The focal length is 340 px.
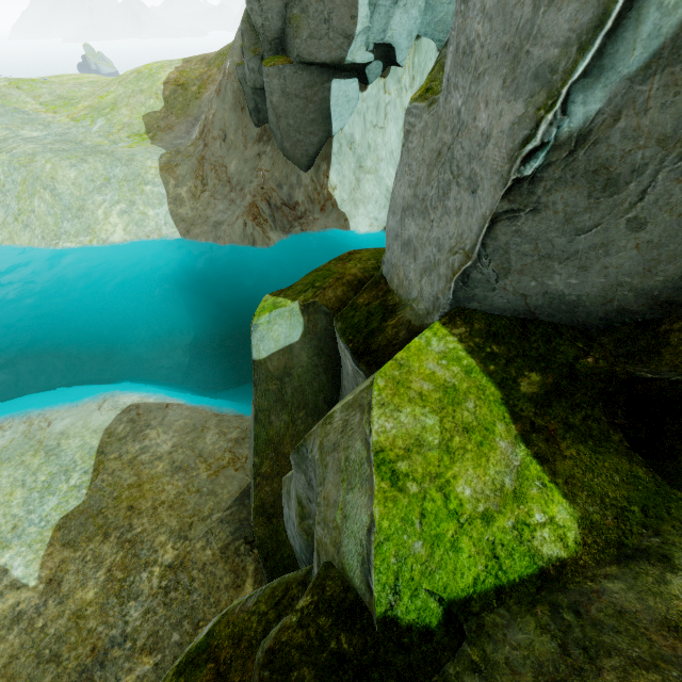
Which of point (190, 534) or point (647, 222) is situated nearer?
point (647, 222)

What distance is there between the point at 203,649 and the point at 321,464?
1790 mm

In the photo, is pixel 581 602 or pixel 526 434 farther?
pixel 526 434

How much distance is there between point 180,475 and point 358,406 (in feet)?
28.9

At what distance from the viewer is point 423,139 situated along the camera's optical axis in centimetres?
475

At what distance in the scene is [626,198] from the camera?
2.66m

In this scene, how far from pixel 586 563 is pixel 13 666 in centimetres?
1118

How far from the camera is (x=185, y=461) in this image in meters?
10.3

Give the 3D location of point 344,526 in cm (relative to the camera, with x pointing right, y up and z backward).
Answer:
(3, -159, -292)

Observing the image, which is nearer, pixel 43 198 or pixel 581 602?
pixel 581 602

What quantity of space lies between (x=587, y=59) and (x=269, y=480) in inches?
334

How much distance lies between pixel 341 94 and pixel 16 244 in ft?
71.4

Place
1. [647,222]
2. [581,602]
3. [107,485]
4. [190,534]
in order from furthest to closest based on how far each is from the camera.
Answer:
[107,485], [190,534], [647,222], [581,602]

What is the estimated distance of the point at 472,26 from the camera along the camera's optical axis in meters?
3.26

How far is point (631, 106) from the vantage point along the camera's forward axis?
2.25 meters

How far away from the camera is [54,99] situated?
29531 mm

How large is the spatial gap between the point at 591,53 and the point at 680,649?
3445mm

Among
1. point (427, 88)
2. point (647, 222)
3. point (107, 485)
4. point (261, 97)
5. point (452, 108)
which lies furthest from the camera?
point (261, 97)

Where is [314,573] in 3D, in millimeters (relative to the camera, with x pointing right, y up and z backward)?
(-239, -2134, -3125)

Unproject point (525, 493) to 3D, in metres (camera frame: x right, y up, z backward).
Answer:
(1.48, -1.23, -2.73)

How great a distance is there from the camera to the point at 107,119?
27.1 m

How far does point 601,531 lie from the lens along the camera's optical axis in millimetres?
2537

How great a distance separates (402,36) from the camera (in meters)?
17.3
